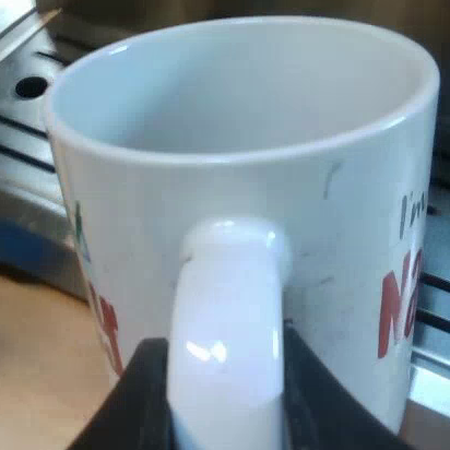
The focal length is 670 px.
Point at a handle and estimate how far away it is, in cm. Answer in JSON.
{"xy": [224, 358], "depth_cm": 9.3}
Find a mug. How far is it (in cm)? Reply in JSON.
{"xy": [244, 160], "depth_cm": 11.2}
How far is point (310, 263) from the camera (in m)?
0.127
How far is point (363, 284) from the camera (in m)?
0.137
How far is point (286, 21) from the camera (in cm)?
17.2
